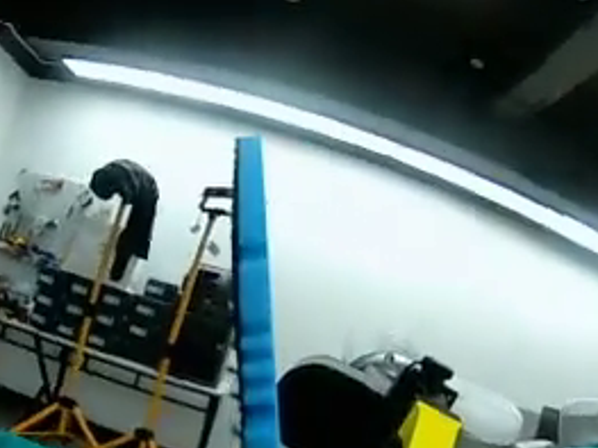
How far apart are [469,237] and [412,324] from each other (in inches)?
30.34

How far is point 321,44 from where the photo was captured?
334.4 cm

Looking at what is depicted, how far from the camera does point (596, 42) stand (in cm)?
220.0

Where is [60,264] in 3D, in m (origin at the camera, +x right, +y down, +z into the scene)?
(-1.598, 0.214, 2.943)

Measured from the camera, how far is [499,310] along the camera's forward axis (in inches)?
126.15

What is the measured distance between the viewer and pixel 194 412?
292.4 centimetres

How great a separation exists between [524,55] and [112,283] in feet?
9.764

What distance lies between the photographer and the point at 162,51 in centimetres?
328.0

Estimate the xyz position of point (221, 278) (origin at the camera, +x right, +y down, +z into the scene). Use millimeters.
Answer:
(-468, 326, 2872)

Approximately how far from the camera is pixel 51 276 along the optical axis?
8.792 ft

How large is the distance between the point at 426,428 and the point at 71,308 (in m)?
2.854

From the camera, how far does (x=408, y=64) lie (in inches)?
132.20

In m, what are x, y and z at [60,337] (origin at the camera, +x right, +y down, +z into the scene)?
(-1.450, 0.635, 2.591)

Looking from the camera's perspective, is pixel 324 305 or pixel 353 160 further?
pixel 353 160

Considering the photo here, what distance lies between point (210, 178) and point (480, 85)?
2.118m

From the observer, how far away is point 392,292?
10.464 ft

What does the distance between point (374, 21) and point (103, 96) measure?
2120mm

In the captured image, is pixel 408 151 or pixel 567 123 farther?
pixel 567 123

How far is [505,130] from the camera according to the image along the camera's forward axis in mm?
3313

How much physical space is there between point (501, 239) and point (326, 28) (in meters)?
1.995

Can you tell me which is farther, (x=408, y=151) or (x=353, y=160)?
(x=353, y=160)
